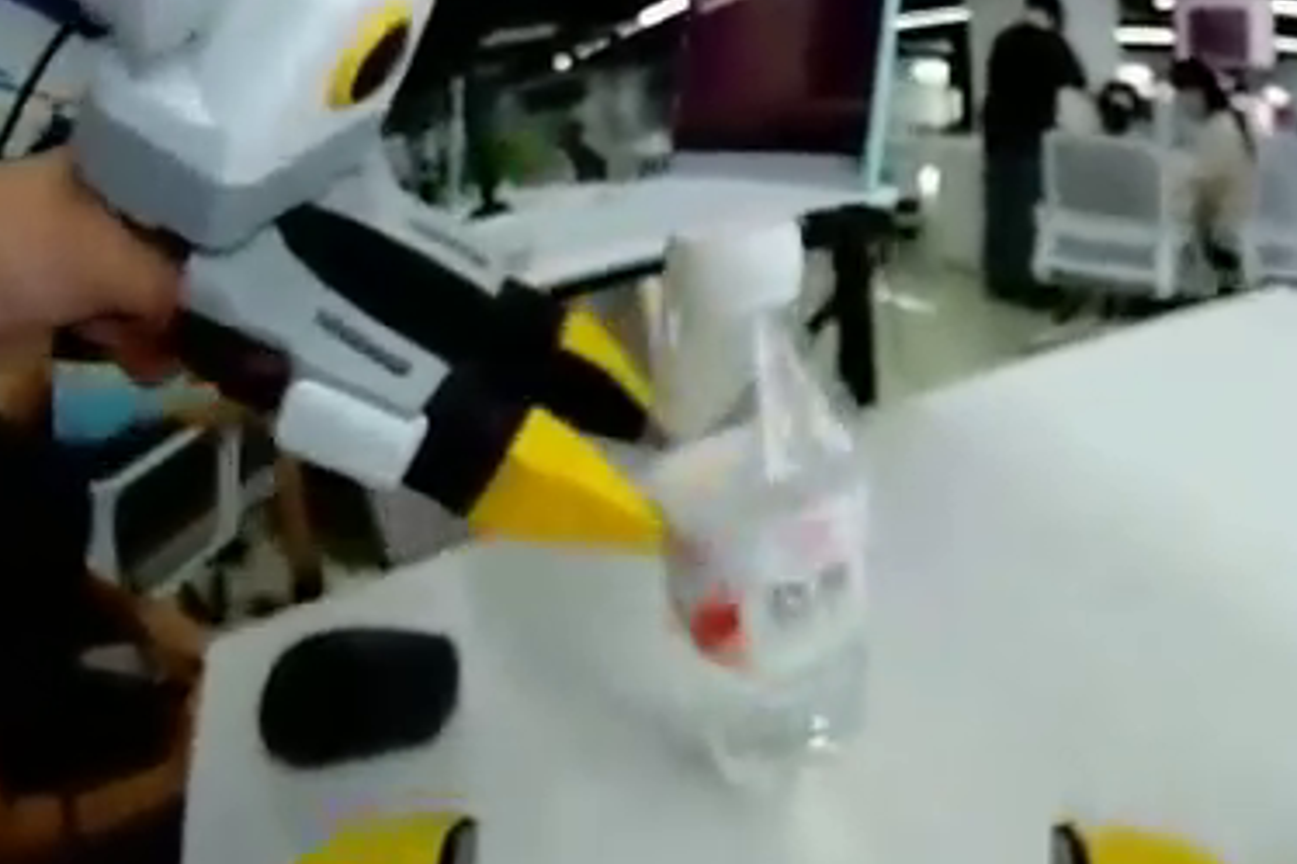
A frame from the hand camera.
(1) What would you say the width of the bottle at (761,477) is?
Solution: ~0.050 m
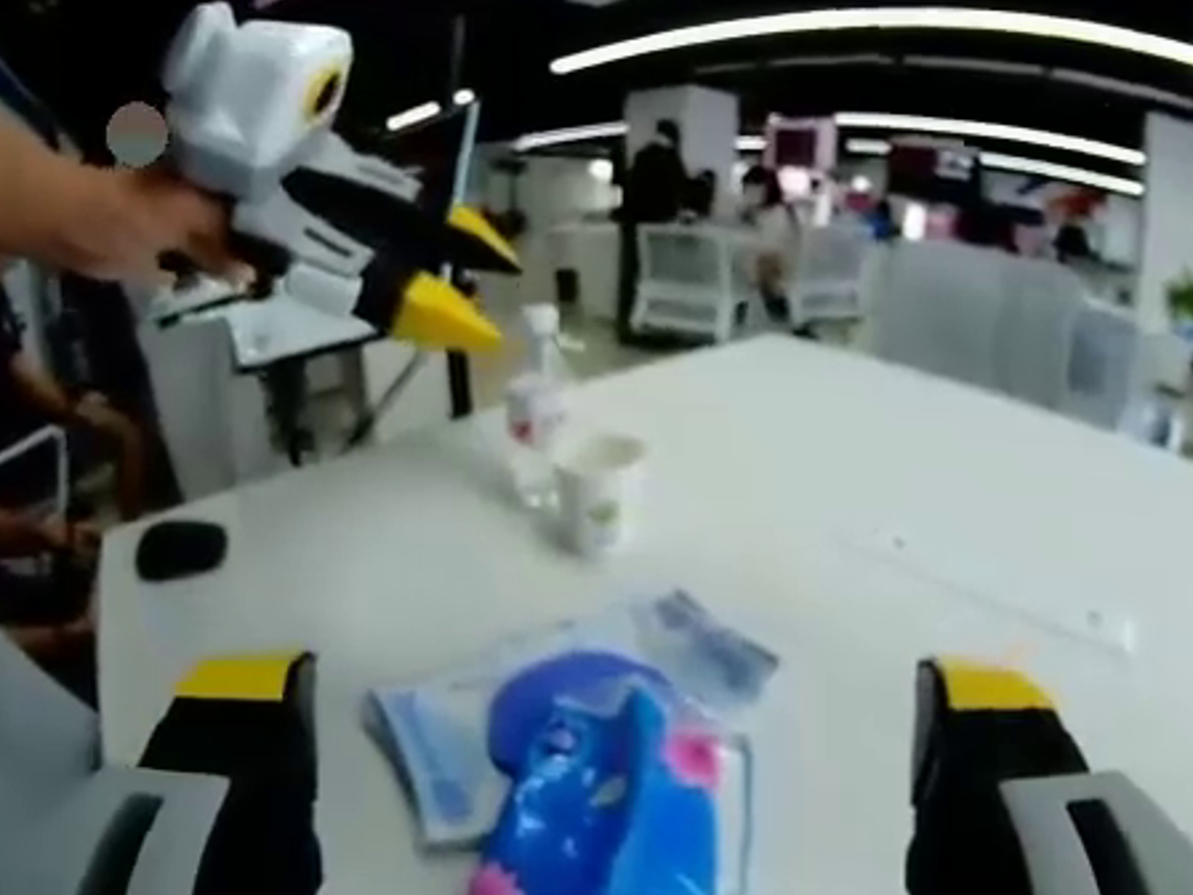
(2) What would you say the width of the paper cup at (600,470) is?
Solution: ~0.062 m
